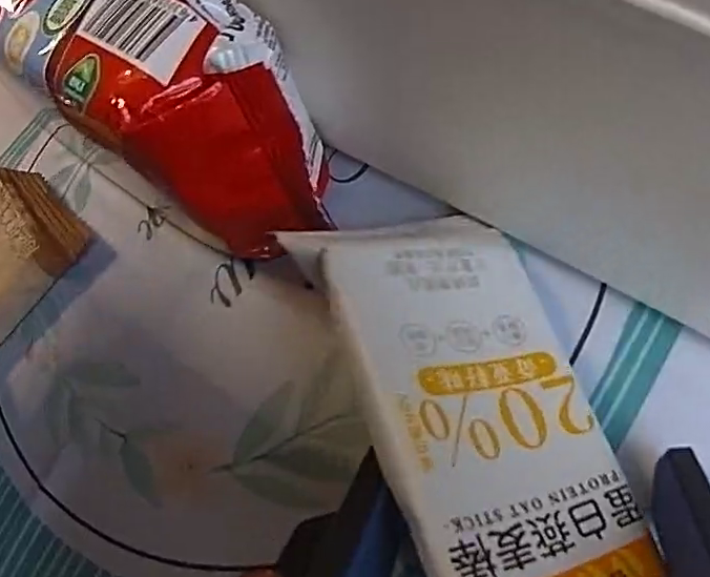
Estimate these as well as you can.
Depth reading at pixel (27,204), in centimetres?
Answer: 17.8
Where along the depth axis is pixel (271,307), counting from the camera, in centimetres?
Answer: 15.5
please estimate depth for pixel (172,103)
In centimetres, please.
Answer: 11.5
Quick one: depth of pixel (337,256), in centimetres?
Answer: 12.4
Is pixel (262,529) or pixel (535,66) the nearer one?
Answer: pixel (535,66)
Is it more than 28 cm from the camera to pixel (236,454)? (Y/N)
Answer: N.
